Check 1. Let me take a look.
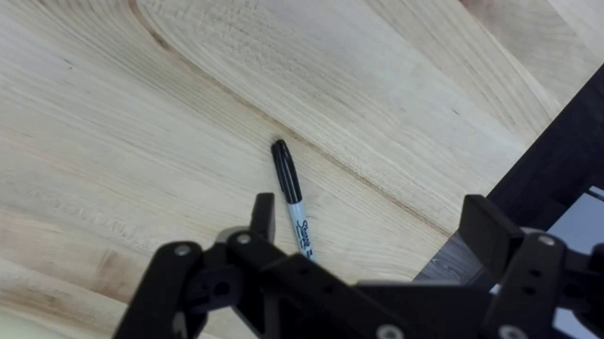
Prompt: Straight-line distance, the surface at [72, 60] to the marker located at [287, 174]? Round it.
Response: around 16 centimeters

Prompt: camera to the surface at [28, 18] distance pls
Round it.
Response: around 20 centimeters

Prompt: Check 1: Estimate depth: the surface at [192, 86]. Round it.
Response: around 23 centimeters

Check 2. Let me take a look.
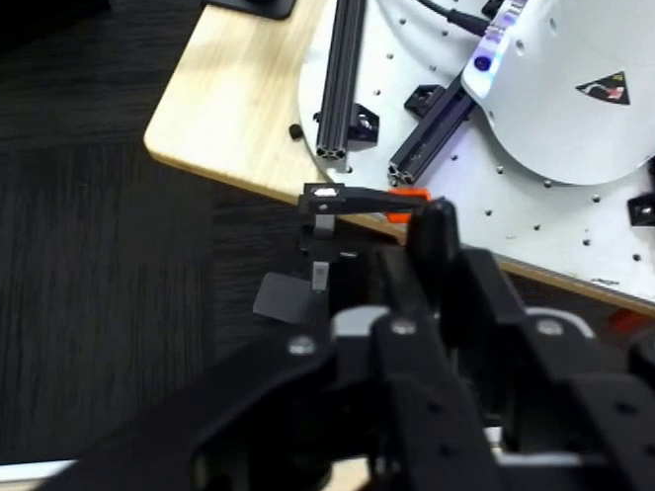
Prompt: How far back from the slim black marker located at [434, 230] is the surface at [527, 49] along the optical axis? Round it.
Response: around 36 centimeters

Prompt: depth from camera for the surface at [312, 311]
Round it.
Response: around 128 centimeters

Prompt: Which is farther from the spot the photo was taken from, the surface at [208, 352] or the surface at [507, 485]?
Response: the surface at [208, 352]

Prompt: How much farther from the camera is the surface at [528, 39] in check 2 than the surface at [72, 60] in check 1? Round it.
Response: 30 centimeters

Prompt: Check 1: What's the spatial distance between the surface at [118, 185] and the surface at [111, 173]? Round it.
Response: around 1 centimeter

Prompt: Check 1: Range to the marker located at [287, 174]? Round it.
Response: around 26 centimeters

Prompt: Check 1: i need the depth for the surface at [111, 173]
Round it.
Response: around 25 centimeters

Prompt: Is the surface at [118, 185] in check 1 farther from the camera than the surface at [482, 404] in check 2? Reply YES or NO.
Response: YES

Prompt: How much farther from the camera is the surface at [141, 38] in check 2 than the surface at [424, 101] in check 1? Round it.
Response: 131 centimeters

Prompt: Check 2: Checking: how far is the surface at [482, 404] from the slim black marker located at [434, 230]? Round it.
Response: around 4 centimeters

